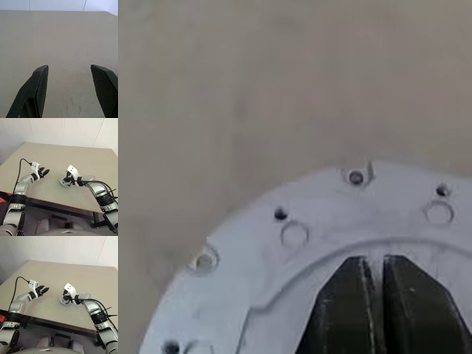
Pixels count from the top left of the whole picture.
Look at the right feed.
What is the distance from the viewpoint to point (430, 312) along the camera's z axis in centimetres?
8.3

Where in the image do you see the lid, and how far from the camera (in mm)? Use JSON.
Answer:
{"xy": [277, 268], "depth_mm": 109}

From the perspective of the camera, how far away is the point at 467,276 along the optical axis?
0.355 feet

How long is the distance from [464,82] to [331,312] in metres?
0.098

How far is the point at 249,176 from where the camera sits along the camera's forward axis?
0.153m

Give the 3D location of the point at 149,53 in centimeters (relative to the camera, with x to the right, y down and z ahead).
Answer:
(-3.7, -3.1, 16.9)

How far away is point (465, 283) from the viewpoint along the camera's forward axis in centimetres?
10.8

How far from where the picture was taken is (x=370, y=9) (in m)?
0.178

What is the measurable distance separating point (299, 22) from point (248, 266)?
0.086 meters

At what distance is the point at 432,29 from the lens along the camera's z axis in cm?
17.4

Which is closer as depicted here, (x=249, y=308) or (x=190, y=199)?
(x=249, y=308)

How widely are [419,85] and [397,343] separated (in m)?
0.097

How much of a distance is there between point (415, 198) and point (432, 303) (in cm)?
3.1

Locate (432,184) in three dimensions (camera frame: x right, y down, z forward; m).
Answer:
(0.024, 0.001, 0.115)

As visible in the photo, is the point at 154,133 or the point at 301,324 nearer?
the point at 301,324

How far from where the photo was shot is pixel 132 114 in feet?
0.525

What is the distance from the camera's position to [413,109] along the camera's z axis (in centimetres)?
16.2
